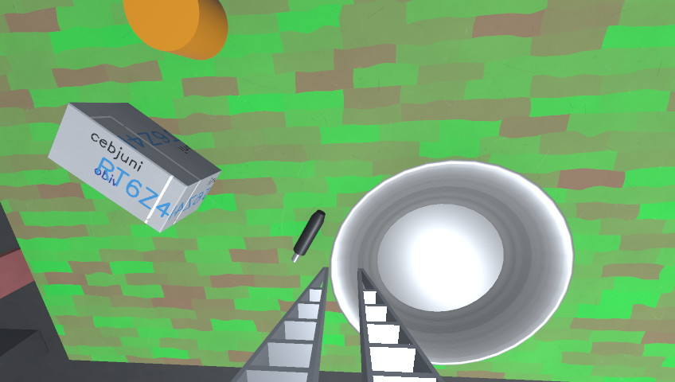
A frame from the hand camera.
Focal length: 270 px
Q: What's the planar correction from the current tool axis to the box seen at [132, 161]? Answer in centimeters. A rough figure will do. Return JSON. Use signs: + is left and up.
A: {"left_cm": 14, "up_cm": 5}
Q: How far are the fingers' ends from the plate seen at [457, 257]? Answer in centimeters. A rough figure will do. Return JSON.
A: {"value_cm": 12}
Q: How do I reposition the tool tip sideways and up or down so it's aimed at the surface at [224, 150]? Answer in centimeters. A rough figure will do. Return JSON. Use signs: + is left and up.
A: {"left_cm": 10, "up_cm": 5}
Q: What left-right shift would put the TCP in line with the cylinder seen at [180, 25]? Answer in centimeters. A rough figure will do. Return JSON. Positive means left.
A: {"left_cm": 10}
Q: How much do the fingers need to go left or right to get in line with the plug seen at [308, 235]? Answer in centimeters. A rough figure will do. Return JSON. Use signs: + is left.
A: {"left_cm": 3}
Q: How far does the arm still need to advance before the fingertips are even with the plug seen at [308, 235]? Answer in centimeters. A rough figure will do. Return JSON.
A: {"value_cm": 7}
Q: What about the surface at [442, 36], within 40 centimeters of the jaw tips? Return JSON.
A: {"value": true}
